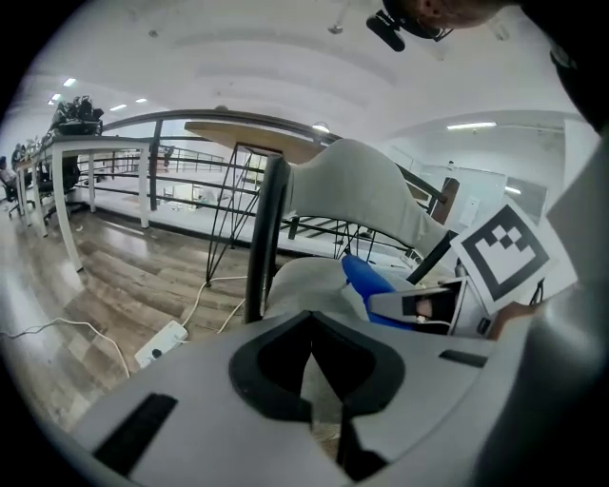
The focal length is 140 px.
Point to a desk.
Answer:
(96, 143)

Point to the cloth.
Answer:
(366, 278)

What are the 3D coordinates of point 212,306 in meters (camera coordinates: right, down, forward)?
(-0.443, 0.301, 0.577)

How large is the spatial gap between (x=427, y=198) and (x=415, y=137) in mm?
3871

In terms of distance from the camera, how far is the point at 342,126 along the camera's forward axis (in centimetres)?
387.8

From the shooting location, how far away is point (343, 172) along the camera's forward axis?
0.39 m

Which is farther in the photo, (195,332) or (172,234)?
(172,234)

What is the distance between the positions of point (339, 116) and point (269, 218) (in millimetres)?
5375

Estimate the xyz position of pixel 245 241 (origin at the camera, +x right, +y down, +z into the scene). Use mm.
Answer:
(-486, -15, 1083)

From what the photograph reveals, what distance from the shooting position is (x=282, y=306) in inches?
7.66

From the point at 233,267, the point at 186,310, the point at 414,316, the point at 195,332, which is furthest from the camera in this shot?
the point at 233,267

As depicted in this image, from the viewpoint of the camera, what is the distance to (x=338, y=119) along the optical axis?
3.72 metres

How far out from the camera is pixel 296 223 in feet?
3.91

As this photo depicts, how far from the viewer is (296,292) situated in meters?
0.23

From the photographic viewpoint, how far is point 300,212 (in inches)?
13.77

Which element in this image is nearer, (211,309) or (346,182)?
(346,182)

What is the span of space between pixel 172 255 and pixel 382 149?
4.38 m

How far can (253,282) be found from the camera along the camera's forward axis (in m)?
0.16

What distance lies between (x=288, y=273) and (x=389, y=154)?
442.5 cm
